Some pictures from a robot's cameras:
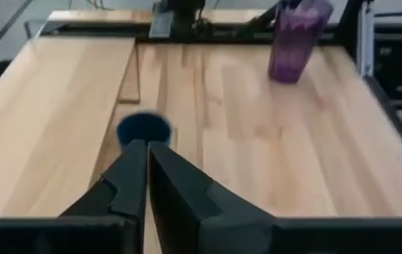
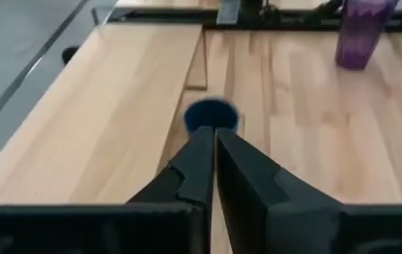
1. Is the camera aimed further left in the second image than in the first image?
yes
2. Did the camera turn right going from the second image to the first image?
yes
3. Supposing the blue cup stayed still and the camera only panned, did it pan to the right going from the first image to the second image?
no
